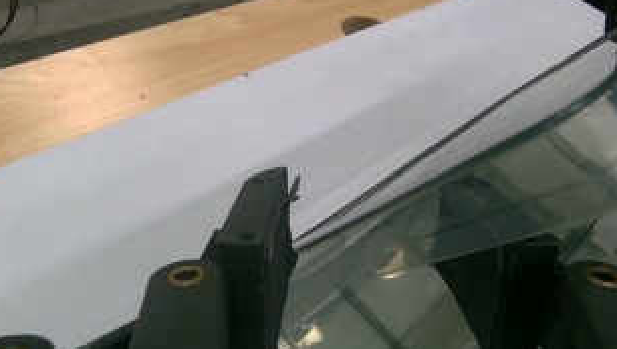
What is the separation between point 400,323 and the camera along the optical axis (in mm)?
198

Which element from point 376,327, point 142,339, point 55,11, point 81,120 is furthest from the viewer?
point 55,11

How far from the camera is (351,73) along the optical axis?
319 mm

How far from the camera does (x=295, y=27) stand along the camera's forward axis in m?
0.384

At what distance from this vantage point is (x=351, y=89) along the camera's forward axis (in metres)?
0.307

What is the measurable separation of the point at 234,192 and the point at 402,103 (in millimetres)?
141

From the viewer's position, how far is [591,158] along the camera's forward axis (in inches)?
2.53

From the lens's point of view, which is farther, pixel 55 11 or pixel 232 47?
pixel 55 11

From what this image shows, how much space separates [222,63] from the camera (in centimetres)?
33.6

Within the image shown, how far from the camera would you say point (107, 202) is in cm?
21.7

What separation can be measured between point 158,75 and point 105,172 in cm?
11.0

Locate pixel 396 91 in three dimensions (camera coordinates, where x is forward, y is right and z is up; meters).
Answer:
(0.314, 0.063, 0.059)

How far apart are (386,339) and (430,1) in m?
0.380

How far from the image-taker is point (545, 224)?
0.229 ft

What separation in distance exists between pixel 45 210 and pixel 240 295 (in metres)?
0.173

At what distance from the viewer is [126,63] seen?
31.7 cm

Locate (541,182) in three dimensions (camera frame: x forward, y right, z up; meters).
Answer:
(0.069, 0.038, -0.001)

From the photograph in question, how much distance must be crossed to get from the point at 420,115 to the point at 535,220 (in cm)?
23.9

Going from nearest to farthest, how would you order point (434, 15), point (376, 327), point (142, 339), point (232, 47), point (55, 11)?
point (142, 339), point (376, 327), point (232, 47), point (434, 15), point (55, 11)

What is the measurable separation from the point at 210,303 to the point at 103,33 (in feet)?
5.078

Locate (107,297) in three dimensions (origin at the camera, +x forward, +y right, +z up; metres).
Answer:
(0.187, -0.086, -0.053)

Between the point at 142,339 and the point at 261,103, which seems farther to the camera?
the point at 261,103

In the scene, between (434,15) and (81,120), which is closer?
(81,120)
